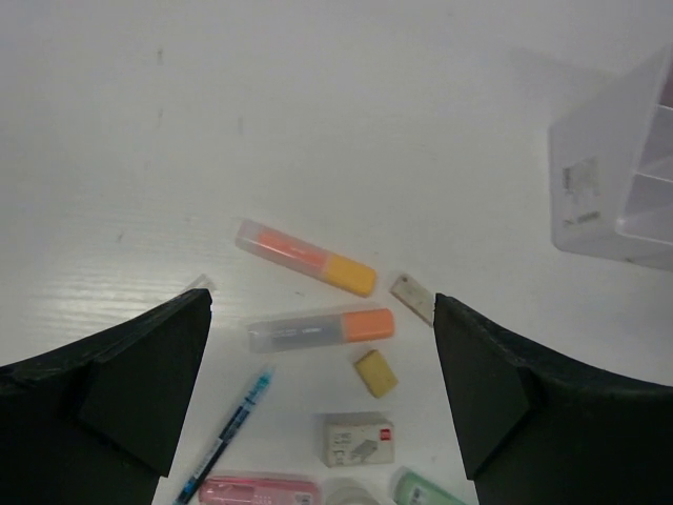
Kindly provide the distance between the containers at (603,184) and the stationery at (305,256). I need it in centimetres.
Somewhere around 27.3 cm.
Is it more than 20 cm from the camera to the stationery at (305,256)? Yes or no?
Yes.
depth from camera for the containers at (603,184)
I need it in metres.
Depth: 0.366 m.
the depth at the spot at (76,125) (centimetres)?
The camera is 31.5 cm from the spot at (76,125).
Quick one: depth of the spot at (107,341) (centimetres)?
9.5 cm from the camera.
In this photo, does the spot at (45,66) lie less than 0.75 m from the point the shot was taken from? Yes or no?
Yes.
